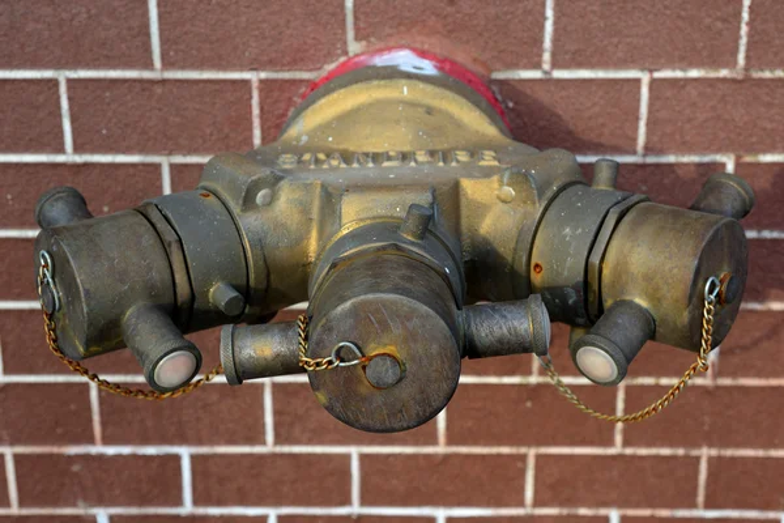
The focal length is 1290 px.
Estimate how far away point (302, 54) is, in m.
1.351
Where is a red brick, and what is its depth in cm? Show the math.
Position in the image: (160, 115)
Opposite edges: (71, 115), (250, 117)
Apparent size = sqrt((250 - 71)^2 + (117 - 115)^2) = 179 px
Actual size: about 19.0 cm
Distance from the camera = focal length * actual size / apparent size = 1290 * 19.0 / 179 = 136.9 cm
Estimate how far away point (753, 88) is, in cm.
133.8
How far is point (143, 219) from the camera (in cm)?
110.0
